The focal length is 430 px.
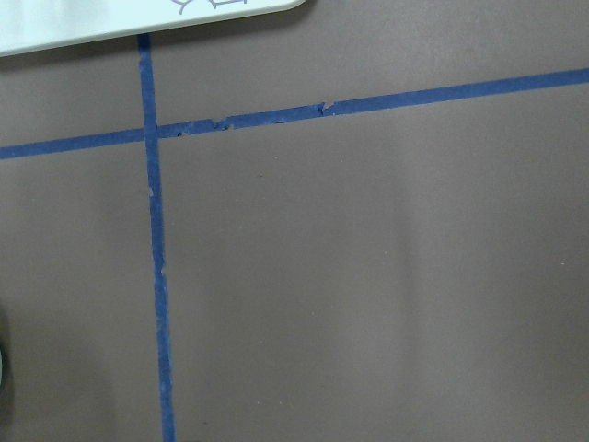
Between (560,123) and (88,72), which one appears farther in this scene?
(88,72)

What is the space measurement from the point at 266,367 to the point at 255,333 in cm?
2.5

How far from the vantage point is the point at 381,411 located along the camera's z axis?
29.0cm

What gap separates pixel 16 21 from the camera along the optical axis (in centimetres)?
33.8

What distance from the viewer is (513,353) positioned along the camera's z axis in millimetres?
282

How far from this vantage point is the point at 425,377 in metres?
0.288

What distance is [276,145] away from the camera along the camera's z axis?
31.1 cm

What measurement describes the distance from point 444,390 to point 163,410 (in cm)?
19.8

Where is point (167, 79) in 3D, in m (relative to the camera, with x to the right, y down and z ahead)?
(-0.098, -0.107, 0.324)

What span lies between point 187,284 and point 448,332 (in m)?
0.187

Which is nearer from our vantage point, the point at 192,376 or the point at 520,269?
the point at 520,269

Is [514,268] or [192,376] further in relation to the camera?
[192,376]

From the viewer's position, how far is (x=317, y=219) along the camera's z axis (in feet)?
0.996

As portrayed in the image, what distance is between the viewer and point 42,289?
0.324m

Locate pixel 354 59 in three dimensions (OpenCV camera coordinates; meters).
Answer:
(0.043, -0.116, 0.308)

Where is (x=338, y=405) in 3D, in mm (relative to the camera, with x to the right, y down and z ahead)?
(29, 128, 293)

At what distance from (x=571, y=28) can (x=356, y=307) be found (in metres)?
0.243

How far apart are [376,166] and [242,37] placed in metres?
0.140

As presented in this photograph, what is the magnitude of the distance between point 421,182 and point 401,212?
0.025 metres

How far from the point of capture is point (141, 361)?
0.311m

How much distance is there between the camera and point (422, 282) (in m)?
0.292
